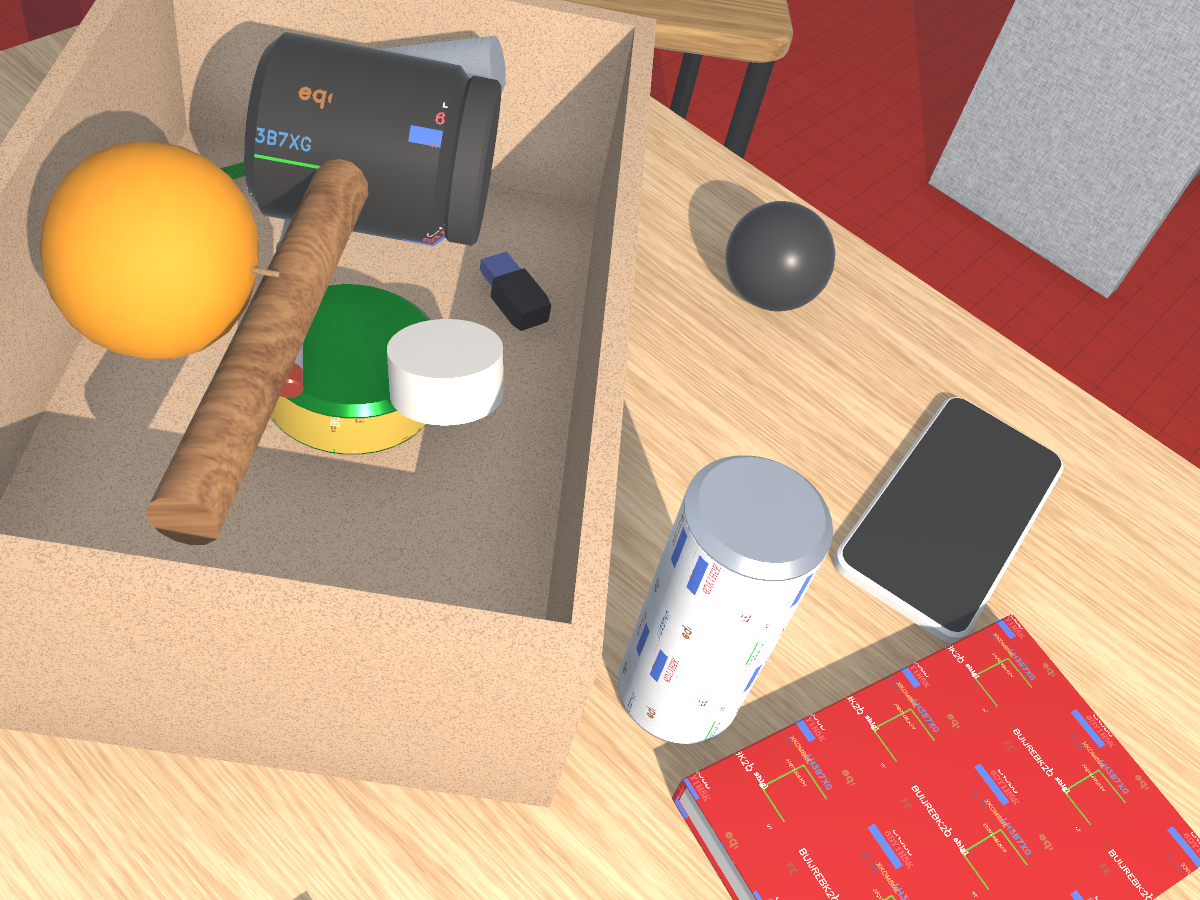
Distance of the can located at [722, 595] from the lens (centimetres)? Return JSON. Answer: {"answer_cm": 41.2}
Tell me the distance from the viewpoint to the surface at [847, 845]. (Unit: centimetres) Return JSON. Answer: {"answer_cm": 46.4}
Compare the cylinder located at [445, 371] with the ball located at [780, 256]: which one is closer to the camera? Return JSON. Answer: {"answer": "cylinder"}
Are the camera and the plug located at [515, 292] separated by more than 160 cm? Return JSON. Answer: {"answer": false}
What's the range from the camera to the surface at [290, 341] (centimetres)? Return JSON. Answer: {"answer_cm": 45.9}
